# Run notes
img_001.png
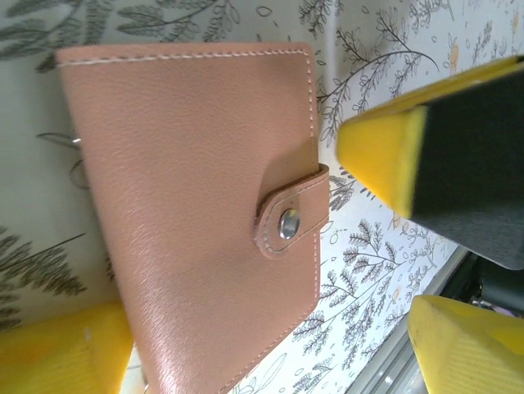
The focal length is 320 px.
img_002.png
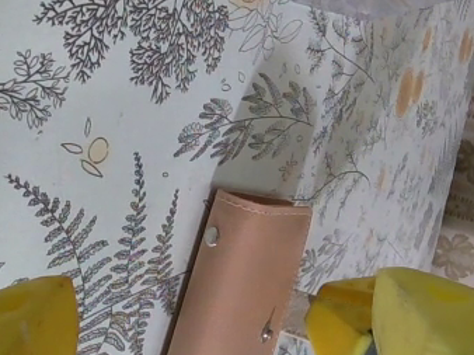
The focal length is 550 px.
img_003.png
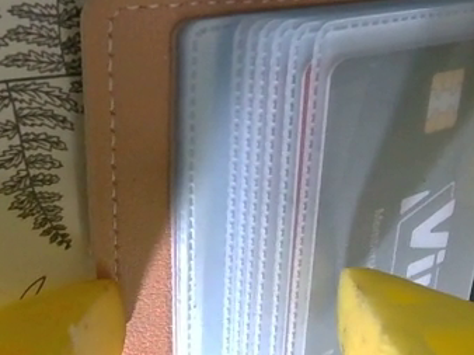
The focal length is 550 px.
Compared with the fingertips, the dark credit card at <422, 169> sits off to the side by 1.4 in right.
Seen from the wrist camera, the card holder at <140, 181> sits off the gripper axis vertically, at 0.9 in up.
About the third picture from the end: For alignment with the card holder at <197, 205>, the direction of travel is left.
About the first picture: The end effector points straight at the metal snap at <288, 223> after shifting 0.2 in right and 0.8 in up.
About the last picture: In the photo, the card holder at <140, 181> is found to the left of the gripper.
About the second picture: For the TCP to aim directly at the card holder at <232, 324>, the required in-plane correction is 0.2 in right and 3.3 in down.
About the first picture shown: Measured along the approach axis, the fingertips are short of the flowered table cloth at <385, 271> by 4.1 in.
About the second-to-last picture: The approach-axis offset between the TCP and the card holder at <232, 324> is 2.8 in.
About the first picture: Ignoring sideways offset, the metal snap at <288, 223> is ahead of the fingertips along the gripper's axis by 0.6 in.
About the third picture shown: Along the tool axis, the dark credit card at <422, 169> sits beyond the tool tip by 0.5 in.
